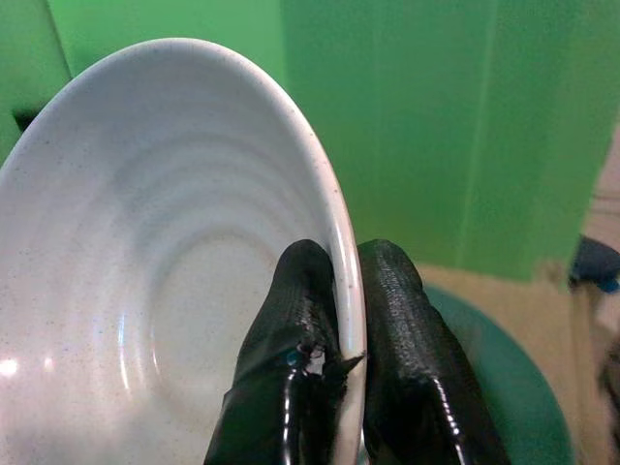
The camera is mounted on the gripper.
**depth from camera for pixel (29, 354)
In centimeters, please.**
14.5 cm.

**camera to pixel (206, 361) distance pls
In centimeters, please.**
13.6 cm.

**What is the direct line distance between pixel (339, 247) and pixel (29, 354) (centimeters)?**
14.1 cm.

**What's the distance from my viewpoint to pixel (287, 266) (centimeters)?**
7.9 cm.

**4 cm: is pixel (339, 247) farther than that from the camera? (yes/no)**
Yes.

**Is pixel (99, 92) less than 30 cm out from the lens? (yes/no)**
Yes.

